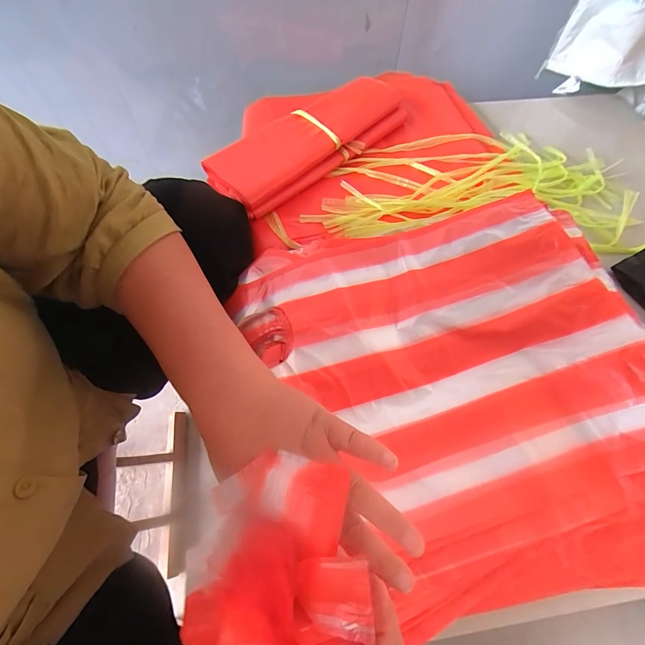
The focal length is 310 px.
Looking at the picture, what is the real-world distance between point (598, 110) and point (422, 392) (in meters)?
0.81

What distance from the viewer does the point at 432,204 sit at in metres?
0.48

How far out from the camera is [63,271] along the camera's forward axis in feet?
0.89

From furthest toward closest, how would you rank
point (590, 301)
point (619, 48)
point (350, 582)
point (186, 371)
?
point (619, 48) → point (590, 301) → point (186, 371) → point (350, 582)

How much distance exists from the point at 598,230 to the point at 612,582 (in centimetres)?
46.2

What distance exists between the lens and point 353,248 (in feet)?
1.24

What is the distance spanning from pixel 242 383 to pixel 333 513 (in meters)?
0.10

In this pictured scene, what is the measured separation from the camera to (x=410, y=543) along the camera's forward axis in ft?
0.62

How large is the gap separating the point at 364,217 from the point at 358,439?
34.8 centimetres

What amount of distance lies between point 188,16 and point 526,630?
53.00 inches

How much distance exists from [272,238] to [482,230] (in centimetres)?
28.6

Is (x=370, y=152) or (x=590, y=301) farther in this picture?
(x=370, y=152)

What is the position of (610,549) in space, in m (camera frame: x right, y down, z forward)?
(0.271, 0.214, 0.294)

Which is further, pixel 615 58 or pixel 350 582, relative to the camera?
pixel 615 58

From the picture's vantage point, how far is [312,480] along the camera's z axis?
0.655ft

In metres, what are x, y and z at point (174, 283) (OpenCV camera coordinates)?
(-0.122, -0.032, 0.258)

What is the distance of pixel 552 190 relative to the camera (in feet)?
1.67

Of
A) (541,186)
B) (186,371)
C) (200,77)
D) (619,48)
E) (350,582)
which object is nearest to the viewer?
(350,582)

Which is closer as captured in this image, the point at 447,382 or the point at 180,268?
the point at 180,268

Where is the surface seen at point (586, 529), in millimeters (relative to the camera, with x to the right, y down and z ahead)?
(249, 195, 295)

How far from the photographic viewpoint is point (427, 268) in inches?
14.57

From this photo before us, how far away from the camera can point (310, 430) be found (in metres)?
0.23

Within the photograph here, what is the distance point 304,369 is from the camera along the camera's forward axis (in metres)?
0.32
